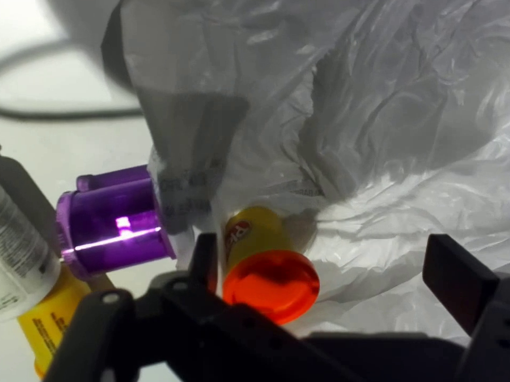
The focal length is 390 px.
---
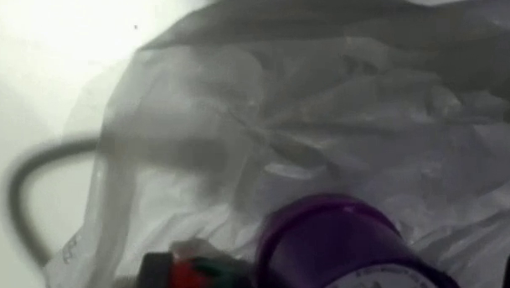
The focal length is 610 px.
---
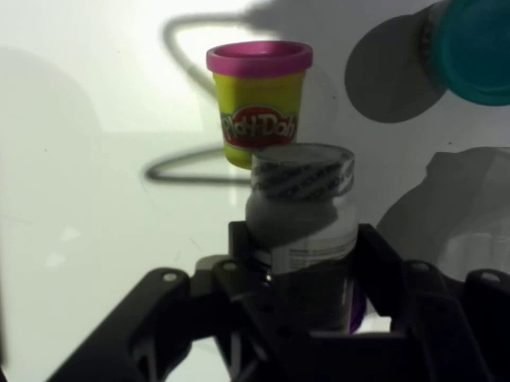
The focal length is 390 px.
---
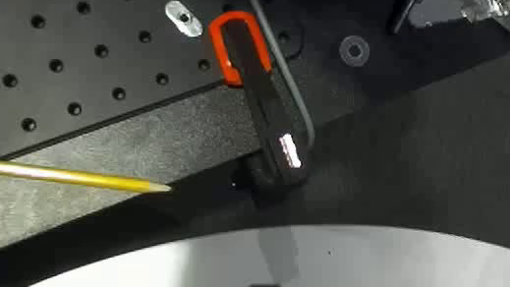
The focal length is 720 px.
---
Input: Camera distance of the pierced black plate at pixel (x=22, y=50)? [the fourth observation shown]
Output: 431 mm
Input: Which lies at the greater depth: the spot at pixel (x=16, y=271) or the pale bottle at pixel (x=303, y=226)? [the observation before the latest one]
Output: the spot at pixel (x=16, y=271)
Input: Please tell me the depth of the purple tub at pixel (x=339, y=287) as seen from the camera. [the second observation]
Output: 145 mm
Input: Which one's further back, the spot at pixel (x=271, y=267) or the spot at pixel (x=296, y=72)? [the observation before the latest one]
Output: the spot at pixel (x=296, y=72)
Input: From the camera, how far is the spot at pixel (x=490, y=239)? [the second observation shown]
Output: 196 mm
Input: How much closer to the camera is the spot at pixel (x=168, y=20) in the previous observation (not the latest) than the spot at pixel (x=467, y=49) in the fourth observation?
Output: 267 mm
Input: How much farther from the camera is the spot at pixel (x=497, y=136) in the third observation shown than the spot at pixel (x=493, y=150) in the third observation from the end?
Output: 39 mm
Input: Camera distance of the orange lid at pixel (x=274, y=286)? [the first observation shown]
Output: 200 mm
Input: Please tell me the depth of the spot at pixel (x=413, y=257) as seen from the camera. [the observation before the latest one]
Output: 256 mm
